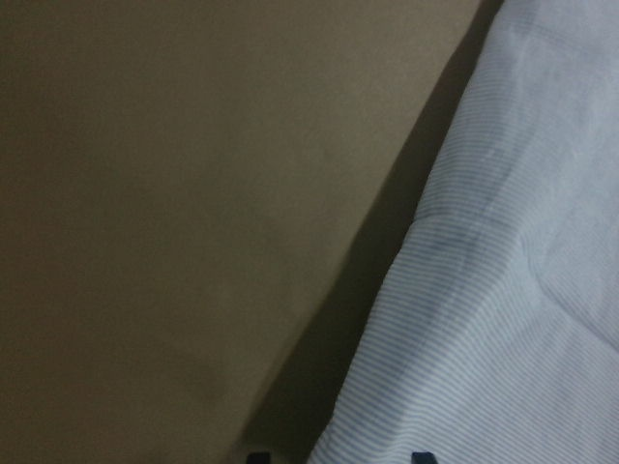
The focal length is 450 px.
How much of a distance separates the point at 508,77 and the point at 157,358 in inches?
7.72

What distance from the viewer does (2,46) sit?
0.138 meters

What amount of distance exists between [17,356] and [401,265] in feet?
0.467

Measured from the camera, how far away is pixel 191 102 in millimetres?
161

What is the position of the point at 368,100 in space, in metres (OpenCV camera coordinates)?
(0.025, -0.058, 0.195)

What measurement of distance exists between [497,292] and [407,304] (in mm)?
39

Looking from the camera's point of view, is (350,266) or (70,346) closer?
(70,346)

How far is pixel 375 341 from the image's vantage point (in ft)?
0.588

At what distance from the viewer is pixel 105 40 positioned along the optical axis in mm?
150

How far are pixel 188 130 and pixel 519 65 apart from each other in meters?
0.160

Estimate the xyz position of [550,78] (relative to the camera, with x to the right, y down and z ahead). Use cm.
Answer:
(11.8, -7.7, 22.0)

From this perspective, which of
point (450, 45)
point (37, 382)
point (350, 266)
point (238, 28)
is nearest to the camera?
point (37, 382)

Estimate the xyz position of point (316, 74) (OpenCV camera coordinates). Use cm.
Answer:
(0.3, -6.5, 18.3)

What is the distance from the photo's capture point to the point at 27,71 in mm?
141

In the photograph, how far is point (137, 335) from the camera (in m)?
0.157

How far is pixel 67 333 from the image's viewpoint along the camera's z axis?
148mm

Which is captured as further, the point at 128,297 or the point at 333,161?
the point at 333,161

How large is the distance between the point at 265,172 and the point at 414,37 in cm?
9.8

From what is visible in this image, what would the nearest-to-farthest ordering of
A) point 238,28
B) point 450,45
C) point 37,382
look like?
point 37,382, point 238,28, point 450,45

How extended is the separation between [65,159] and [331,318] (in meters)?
0.115

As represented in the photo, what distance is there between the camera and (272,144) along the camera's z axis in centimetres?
17.3

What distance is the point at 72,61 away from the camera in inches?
5.74

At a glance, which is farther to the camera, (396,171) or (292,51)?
(396,171)
